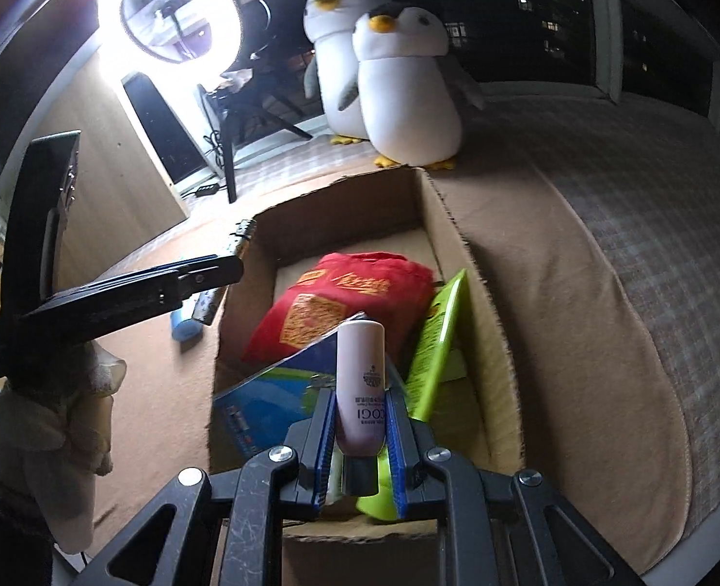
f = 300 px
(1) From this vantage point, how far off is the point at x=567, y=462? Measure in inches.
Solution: Somewhere near 5.3 in.
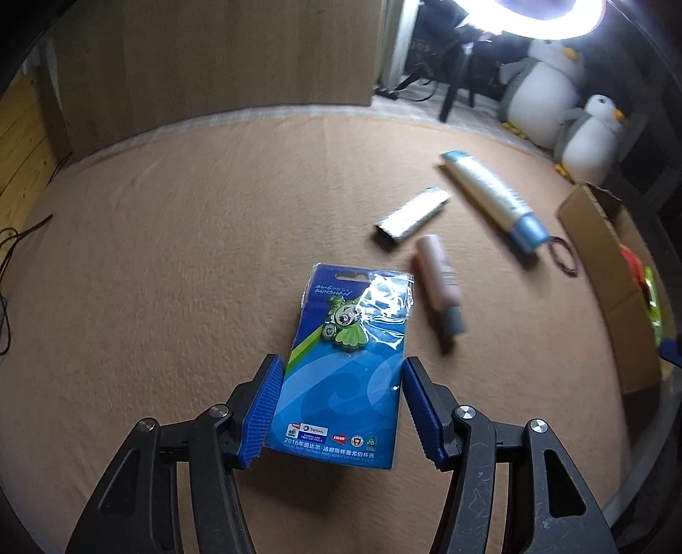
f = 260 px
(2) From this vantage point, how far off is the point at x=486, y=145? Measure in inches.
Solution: Somewhere near 12.1 in.
